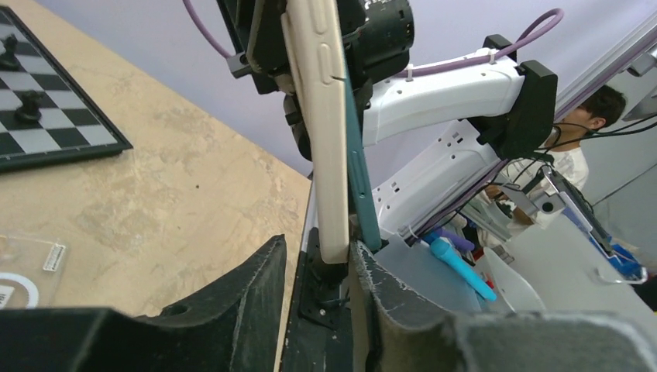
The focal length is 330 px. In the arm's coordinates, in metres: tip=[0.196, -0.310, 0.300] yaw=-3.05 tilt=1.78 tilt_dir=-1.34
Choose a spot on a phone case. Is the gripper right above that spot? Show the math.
Phone case: pixel (318, 116)
Going straight down, the gripper lands: below the picture
Gap right in the picture ≈ -0.032 m
Gap up in the picture ≈ 0.001 m
Picture right, in the arm's axes = (cos(yaw), sin(yaw)) = (cos(-3.05), sin(-3.05)) = (-0.996, -0.091)
Picture up, in the arm's axes = (-sin(yaw), cos(yaw)) = (0.091, -0.996)
Move = gap right * picture right + gap up * picture up = -0.032 * (-0.996, -0.091) + 0.001 * (0.091, -0.996) = (0.032, 0.002) m
Target = tip + move = (0.196, -0.310) + (0.032, 0.002) = (0.228, -0.308) m
Distance to move = sqrt(0.032^2 + 0.002^2) = 0.032 m
Lined up (within 0.02 m)? 0.032 >= 0.02, so no
